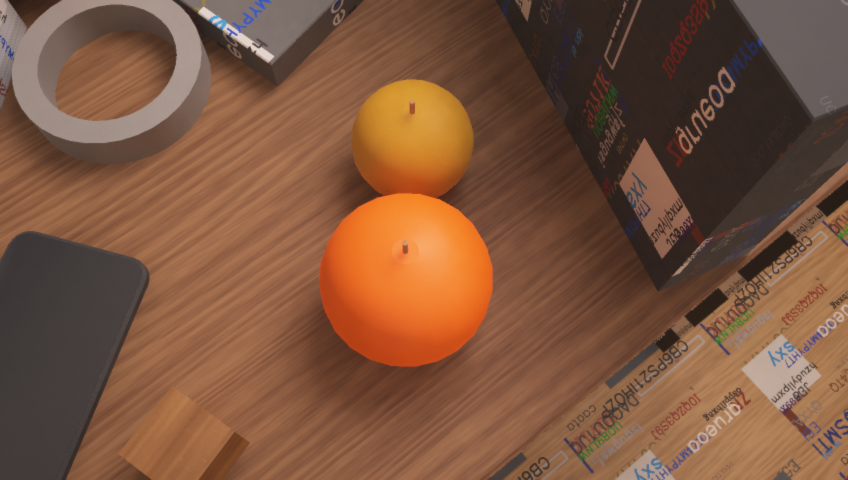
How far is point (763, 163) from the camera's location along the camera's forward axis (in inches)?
11.48

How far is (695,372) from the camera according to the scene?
3.930 feet

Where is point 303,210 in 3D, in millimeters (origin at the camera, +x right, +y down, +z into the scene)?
(-66, -16, 438)

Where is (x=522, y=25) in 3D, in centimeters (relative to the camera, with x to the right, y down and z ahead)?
(5.7, -12.4, 46.4)

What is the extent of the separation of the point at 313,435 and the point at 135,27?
265mm

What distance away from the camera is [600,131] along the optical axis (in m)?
0.416

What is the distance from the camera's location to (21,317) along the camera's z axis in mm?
405

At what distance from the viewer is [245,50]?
0.454 meters

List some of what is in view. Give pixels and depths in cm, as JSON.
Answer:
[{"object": "block", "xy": [183, 442], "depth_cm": 35.6}]

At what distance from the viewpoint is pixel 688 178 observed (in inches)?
13.68

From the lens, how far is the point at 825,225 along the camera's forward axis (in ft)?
4.228

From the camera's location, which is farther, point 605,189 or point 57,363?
point 605,189

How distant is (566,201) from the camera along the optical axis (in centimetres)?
44.2

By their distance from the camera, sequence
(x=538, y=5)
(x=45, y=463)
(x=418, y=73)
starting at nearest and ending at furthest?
(x=45, y=463), (x=538, y=5), (x=418, y=73)

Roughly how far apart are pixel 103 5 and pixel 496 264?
26.7 cm

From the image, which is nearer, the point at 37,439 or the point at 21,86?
the point at 37,439

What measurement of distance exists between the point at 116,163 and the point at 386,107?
16.2cm

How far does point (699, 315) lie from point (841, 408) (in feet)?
1.070
